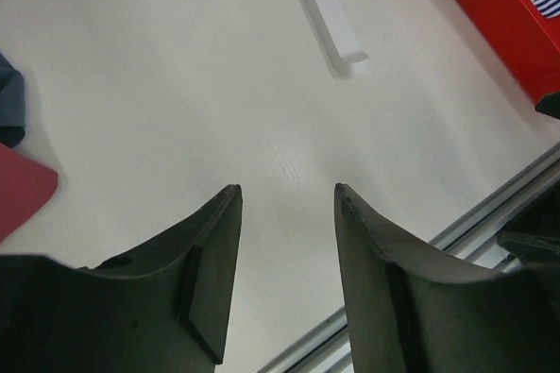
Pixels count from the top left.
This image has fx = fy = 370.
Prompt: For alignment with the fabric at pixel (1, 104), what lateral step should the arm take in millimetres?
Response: left by 223

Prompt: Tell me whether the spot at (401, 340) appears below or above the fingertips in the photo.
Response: below

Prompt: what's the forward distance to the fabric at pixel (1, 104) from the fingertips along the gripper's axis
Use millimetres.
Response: 125

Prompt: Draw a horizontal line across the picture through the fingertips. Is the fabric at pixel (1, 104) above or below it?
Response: above

